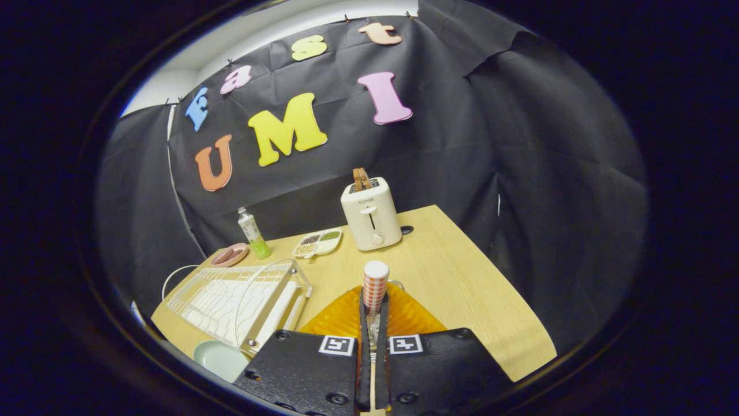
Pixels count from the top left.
1. Which of these two is further from the camera: the point at (263, 229), the point at (398, 277)?
the point at (263, 229)
2. Which of these two is further from the camera: the point at (351, 126), the point at (476, 259)?
the point at (351, 126)
3. Camera distance of the point at (437, 79)? Roughly is fine.
approximately 22 inches
4. Can you measure the point at (437, 79) to the point at (275, 111)? Roughly is fine.
approximately 28 inches
5. the depth at the point at (275, 111)? Roughly is fine.
approximately 24 inches
6. Measure the point at (398, 277) to the point at (263, 229), straight line. Roughly is fine.
approximately 29 inches
